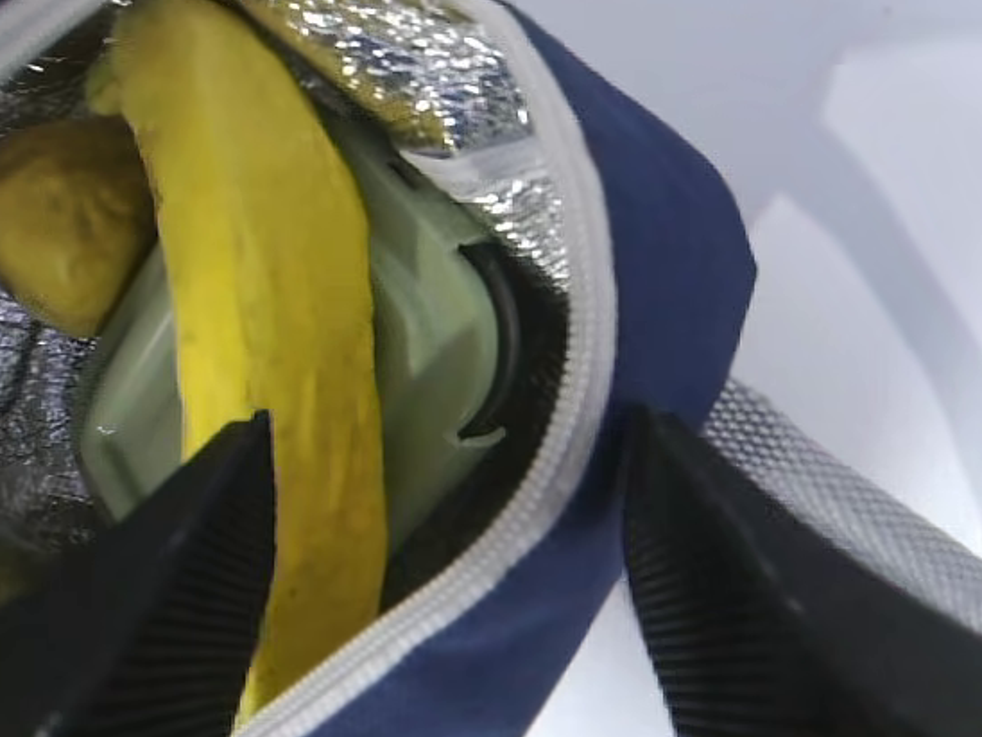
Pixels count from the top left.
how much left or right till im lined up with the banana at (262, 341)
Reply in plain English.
Best guess: 3.4 cm left.
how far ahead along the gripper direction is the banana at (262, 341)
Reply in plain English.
About 5.1 cm, forward only.
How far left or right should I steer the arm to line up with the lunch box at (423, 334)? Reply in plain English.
0.3 cm left, more or less.
